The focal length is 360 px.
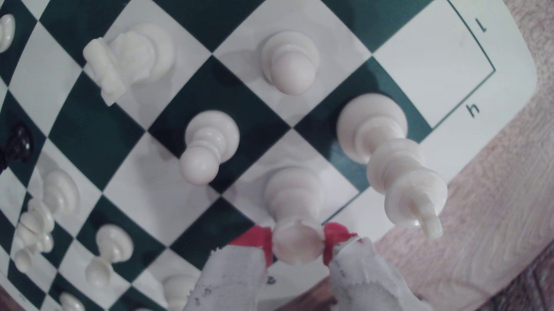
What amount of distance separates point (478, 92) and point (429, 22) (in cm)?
3.4

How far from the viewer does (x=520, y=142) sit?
128mm

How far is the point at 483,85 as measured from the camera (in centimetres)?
11.6

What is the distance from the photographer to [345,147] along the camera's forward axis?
11.9cm

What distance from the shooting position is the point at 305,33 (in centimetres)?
10.8

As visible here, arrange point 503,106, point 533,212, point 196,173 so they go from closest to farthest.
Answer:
point 196,173
point 503,106
point 533,212

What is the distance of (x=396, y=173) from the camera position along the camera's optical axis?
7.8 centimetres

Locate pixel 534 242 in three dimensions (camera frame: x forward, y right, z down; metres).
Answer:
(0.154, 0.142, 0.047)

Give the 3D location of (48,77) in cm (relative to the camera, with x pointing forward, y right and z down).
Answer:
(10.7, -9.8, -3.5)

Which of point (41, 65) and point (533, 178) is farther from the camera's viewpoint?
point (533, 178)

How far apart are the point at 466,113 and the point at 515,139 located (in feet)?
0.11

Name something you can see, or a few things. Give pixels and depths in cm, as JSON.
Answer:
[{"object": "cream rook", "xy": [295, 215], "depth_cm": 11.2}]

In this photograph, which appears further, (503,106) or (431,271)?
(431,271)

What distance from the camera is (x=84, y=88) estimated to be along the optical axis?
11.1 cm

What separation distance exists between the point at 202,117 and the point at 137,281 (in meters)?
0.09

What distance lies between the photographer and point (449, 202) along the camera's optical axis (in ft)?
0.46

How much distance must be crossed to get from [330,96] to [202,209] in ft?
0.21

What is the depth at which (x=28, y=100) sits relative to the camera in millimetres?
110
